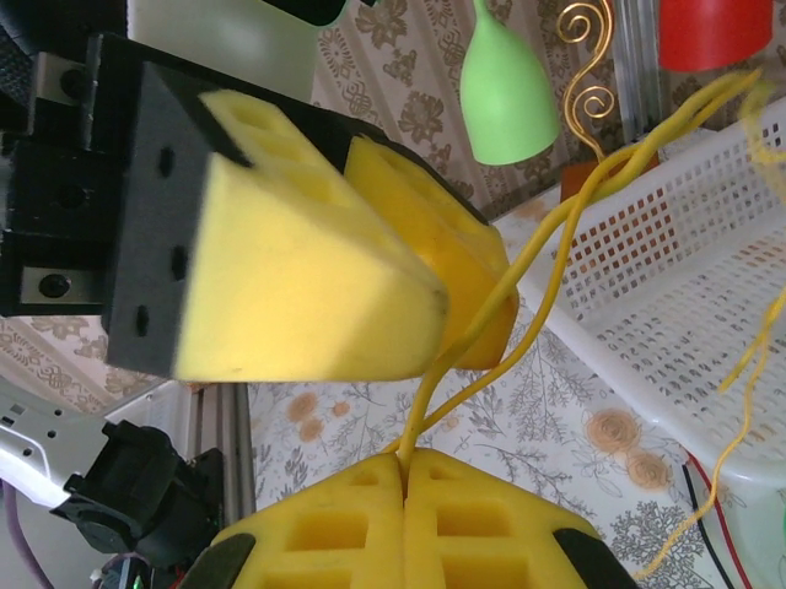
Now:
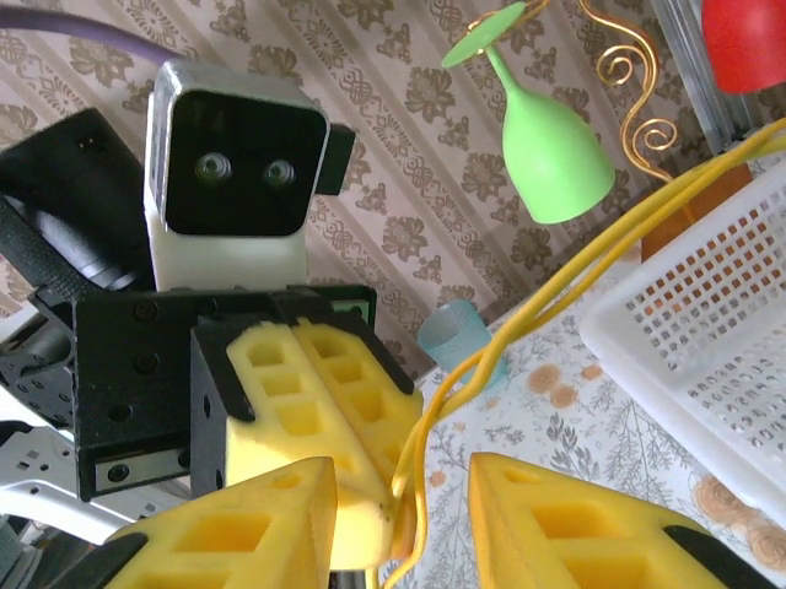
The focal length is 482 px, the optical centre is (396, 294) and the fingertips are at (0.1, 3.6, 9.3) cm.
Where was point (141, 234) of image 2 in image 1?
[94, 18]
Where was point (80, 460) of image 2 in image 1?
[3, 256]
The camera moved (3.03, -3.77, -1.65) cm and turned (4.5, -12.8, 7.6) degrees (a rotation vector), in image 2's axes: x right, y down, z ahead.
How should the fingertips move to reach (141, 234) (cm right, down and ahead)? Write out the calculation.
Same point in image 1: (94, 18)
Lens distortion: small
Without the rotation = (94, 18) rotated by (-4.5, 12.8, -7.6) degrees = (209, 121)
Disparity in y = 121 - 234 = -113 px
Pixels from centre = 121 - 294 = -173 px
Depth = (focal length · move down - pixels from centre · move ahead) / disparity = (482 · (-3.77) - (-173) · (-1.65)) / (-113) = (-1817.14 - 285.45) / (-113) = -2102.59 / (-113) = 18.6 cm
Right of the camera = (x - centre x) · depth / focal length = (141 - 396) · 18.6 / 482 = -9.8 cm
Down from the camera = (y - centre y) · depth / focal length = (234 - 294) · 18.6 / 482 = -2.3 cm
From the fingertips = (right, down, depth) - fingertips = (-9.8, -2.3, 18.6) - (0.1, 3.6, 9.3) = (-9.9, -5.9, 9.3) cm
Between the fingers? no
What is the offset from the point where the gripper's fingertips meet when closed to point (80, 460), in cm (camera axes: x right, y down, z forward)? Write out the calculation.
Same point in image 1: (3, 256)
Lens distortion: small
Without the rotation = (3, 256) rotated by (-4.5, 12.8, -7.6) degrees = (157, 335)
Disparity in y = 335 - 460 = -125 px
Pixels from centre = 335 - 294 = 41 px
Depth = (focal length · move down - pixels from centre · move ahead) / disparity = (482 · (-3.77) - 41 · (-1.65)) / (-125) = (-1817.14 - (-67.65)) / (-125) = -1749.49 / (-125) = 14.0 cm
Right of the camera = (x - centre x) · depth / focal length = (80 - 396) · 14.0 / 482 = -9.2 cm
Down from the camera = (y - centre y) · depth / focal length = (460 - 294) · 14.0 / 482 = 4.8 cm
From the fingertips = (right, down, depth) - fingertips = (-9.2, 4.8, 14.0) - (0.1, 3.6, 9.3) = (-9.3, 1.2, 4.7) cm
Between the fingers? no
